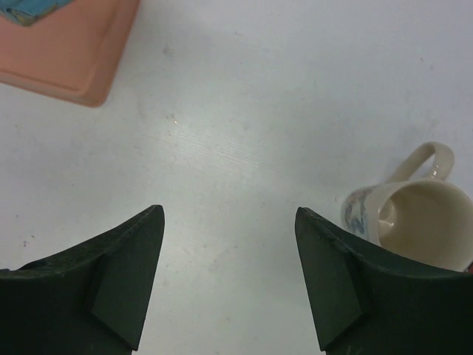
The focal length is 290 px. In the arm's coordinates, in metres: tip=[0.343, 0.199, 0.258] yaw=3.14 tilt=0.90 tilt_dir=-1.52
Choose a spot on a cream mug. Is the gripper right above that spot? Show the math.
Cream mug: pixel (419, 218)
Where the gripper would land: (243, 196)
Error right in the picture ≈ 0.206 m
Error up in the picture ≈ -0.022 m
Picture right, in the arm's axes = (cos(yaw), sin(yaw)) = (cos(3.14), sin(3.14)) = (-1.000, 0.002)
Picture up, in the arm's axes = (-sin(yaw), cos(yaw)) = (-0.002, -1.000)
Move = error right * picture right + error up * picture up = 0.206 * (-1.000, 0.002) + (-0.022) * (-0.002, -1.000) = (-0.206, 0.022) m
New position = tip + move = (0.343, 0.199) + (-0.206, 0.022) = (0.137, 0.221) m
Length of the move = sqrt((-0.206)^2 + 0.022^2) = 0.207 m
Lined up (within 0.02 m)? 0.207 >= 0.02, so no
